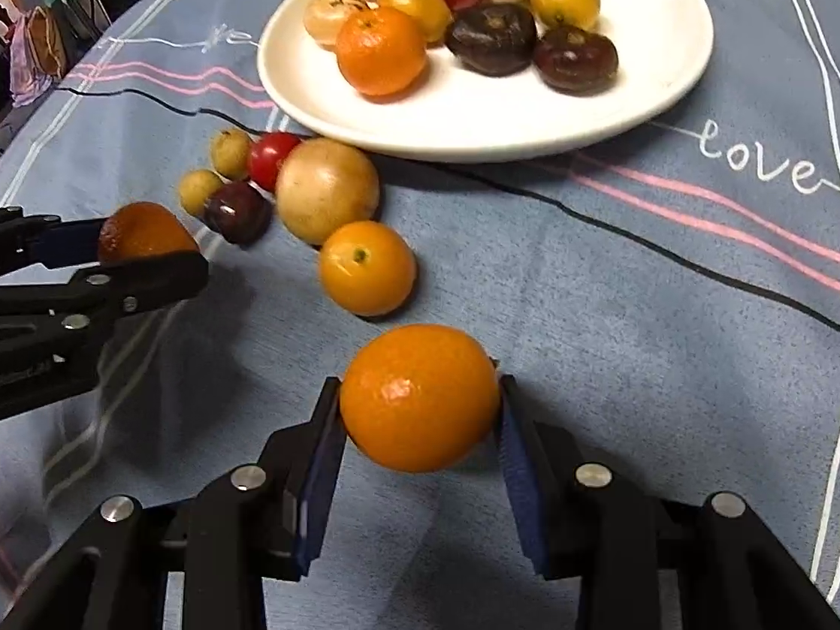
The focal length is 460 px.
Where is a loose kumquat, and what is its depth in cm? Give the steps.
Position in the image: (367, 269)
Endpoints: (332, 233), (404, 305)
Size in pixels = √((404 - 332)² + (305 - 233)²) = 102 px
Real size ≈ 3.6 cm
Depth = focal length × real size / size in pixels = 460 × 3.6 / 102 = 16.2 cm
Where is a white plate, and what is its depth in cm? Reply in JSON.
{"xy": [669, 98], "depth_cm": 15.8}
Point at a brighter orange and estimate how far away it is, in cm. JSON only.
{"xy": [421, 397], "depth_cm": 9.8}
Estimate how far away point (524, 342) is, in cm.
16.2
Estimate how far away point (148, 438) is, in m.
0.172
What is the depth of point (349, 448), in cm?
15.6
